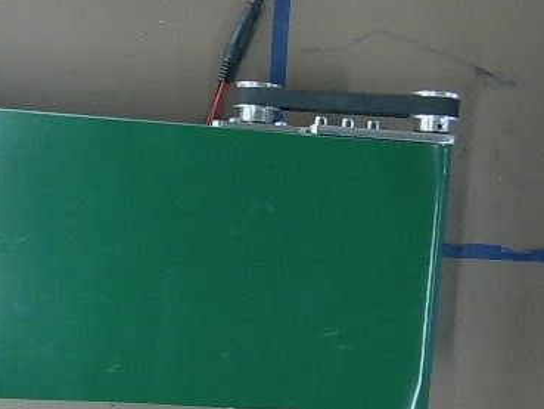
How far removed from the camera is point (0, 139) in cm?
34.5

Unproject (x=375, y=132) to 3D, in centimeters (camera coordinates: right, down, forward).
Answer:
(5.4, -3.8, 36.1)

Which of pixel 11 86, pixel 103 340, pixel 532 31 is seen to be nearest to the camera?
pixel 103 340

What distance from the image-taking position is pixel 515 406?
0.457m

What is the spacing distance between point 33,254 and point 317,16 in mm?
221

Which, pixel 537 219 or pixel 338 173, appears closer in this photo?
pixel 338 173

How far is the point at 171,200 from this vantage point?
356 millimetres

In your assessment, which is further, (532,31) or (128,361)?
(532,31)

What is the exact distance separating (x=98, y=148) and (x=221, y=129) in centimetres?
6.4

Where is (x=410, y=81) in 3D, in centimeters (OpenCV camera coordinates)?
(8.8, -7.7, 43.6)

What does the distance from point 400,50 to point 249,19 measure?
0.318 feet

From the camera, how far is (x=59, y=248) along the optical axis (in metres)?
0.351

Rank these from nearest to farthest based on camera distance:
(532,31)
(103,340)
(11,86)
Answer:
1. (103,340)
2. (11,86)
3. (532,31)

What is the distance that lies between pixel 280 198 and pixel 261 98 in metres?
0.059

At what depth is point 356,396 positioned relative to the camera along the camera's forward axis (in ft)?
1.211

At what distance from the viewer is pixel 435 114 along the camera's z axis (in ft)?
1.195

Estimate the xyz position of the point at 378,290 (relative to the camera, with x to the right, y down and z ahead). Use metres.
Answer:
(0.058, 0.046, 0.369)

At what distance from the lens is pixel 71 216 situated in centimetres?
35.1

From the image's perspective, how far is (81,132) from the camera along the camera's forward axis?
349mm

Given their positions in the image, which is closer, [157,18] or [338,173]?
[338,173]

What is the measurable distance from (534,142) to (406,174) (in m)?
0.130

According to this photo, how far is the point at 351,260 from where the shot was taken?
14.46 inches

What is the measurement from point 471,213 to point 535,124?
7.1 centimetres
